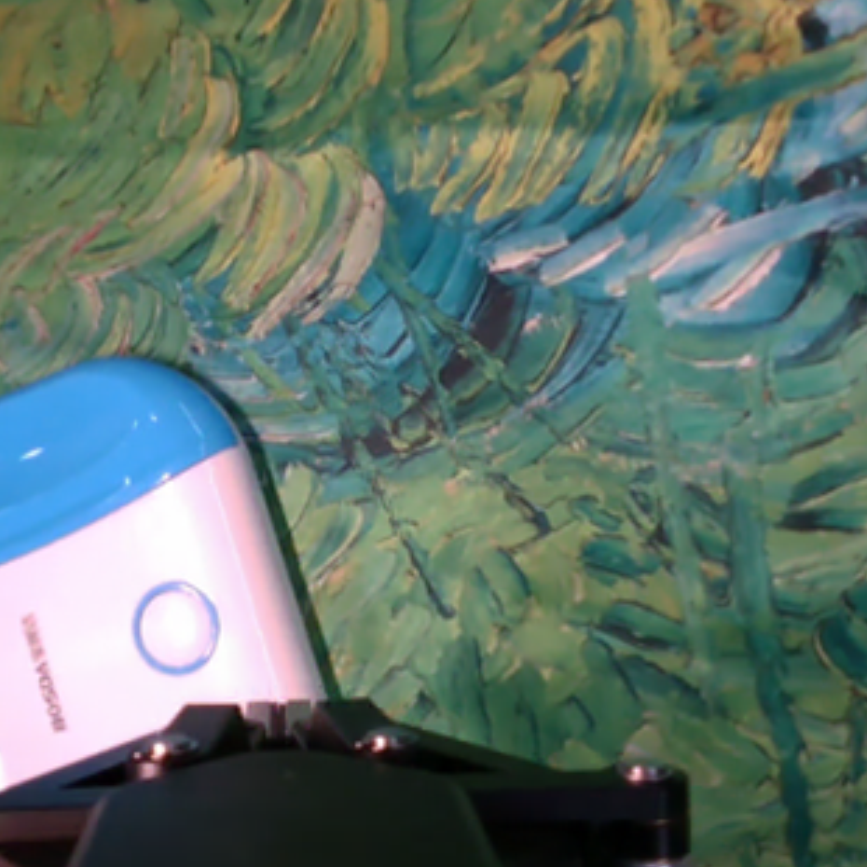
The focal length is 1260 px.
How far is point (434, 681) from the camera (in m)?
0.36
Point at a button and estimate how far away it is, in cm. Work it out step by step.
Pixel: (174, 627)
Endpoints: (148, 593), (204, 663)
Apparent span = √((204 - 148)² + (663 - 593)²) = 90 px
Real span ≈ 2.6 cm
Distance = focal length × real span / apparent span = 1260 × 2.6 / 90 = 36.4 cm
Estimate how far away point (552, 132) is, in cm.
35.0
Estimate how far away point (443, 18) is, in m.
0.36
